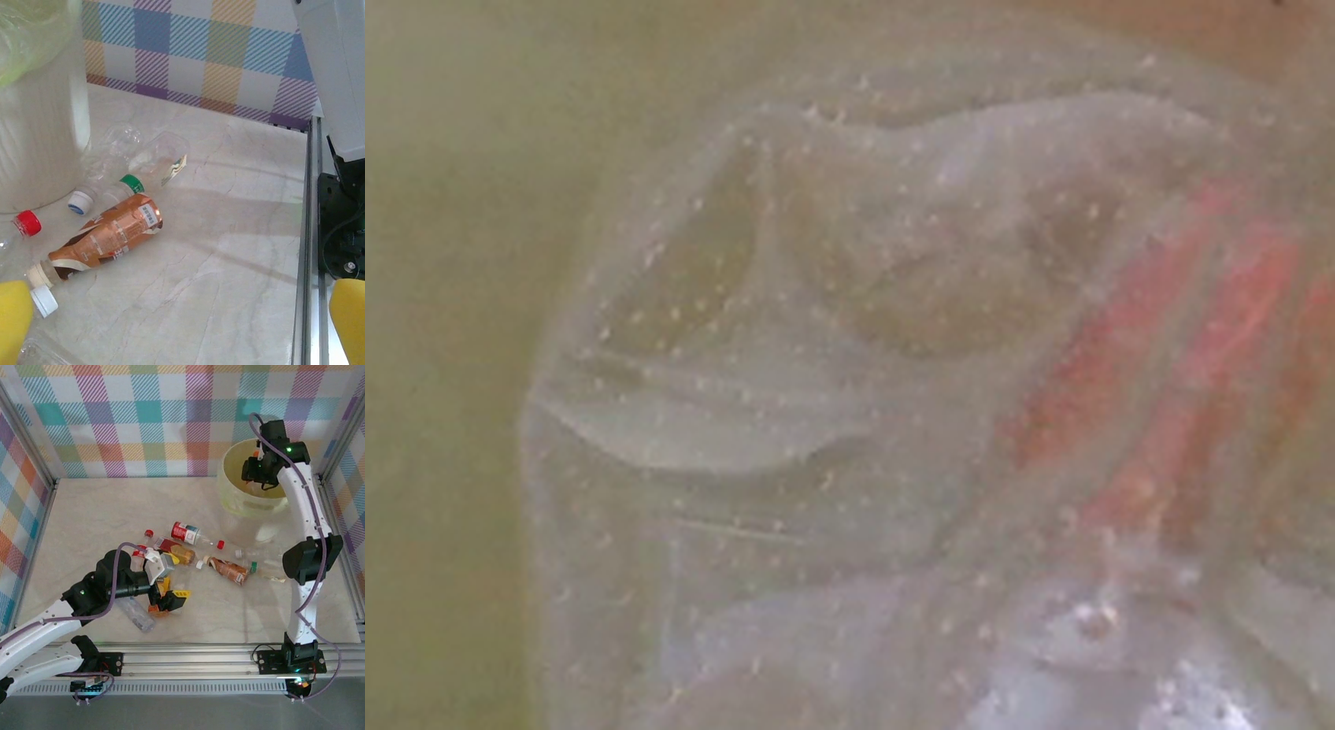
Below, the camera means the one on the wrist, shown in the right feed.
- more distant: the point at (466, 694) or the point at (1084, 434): The point at (466, 694).
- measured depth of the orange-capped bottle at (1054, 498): 7 cm.
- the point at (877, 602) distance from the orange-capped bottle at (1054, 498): 1 cm.
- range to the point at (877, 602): 7 cm.
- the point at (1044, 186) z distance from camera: 7 cm.
